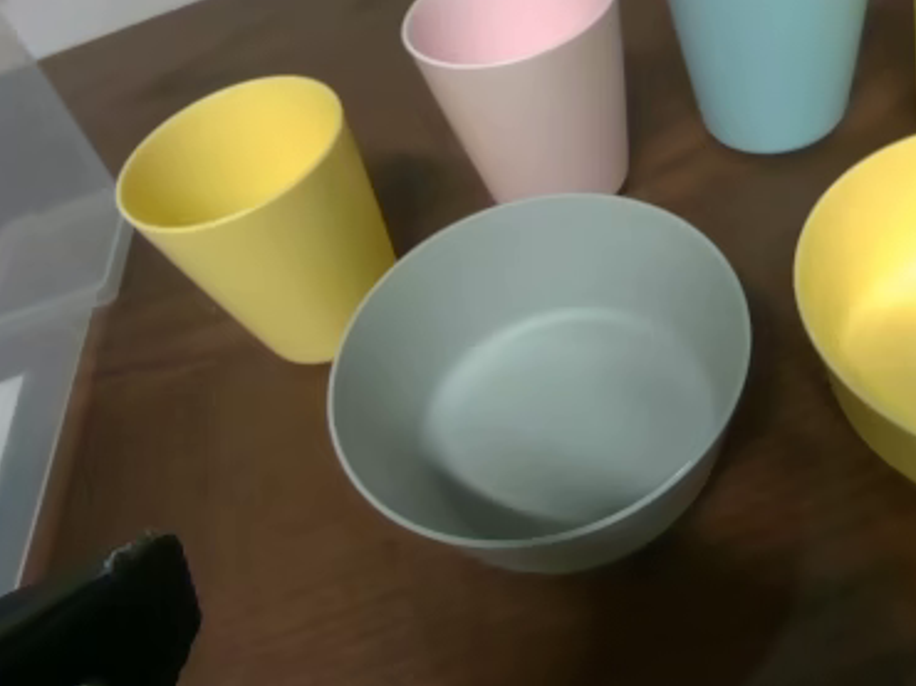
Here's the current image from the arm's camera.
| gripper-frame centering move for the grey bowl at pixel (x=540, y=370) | 9 mm to the left, 60 mm down |
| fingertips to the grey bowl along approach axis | 169 mm |
